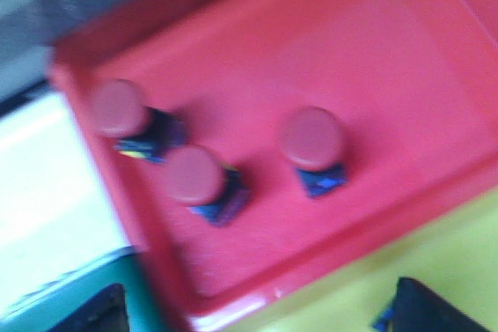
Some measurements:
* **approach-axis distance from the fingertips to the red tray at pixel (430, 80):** 23.6 cm
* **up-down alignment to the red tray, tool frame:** Up: 3.7 cm
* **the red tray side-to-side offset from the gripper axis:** Right: 12.3 cm
